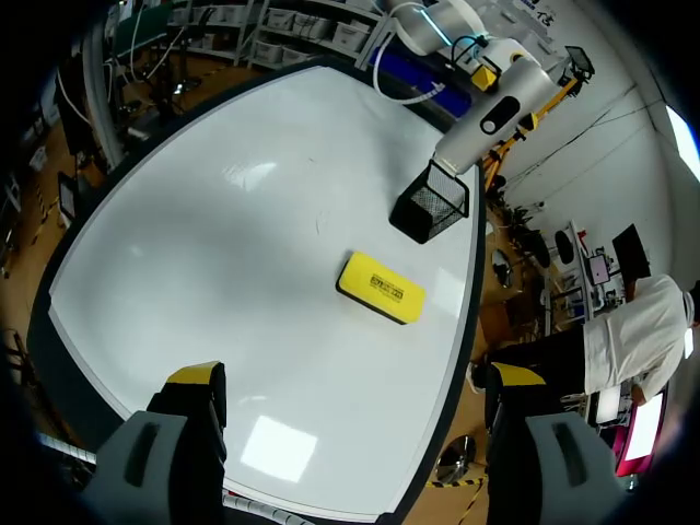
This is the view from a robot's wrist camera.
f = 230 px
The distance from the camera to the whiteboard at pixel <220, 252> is 23 centimeters.
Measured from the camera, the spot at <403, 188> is 39 centimeters away.
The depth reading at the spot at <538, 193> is 197 centimeters.
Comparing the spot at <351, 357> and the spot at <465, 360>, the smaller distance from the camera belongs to the spot at <351, 357>.
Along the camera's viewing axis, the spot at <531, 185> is 196 centimeters out.
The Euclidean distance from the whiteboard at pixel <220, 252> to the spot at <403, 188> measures 31 centimeters.
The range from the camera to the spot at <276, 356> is 22 centimeters.
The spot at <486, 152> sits 22 centimeters from the camera.
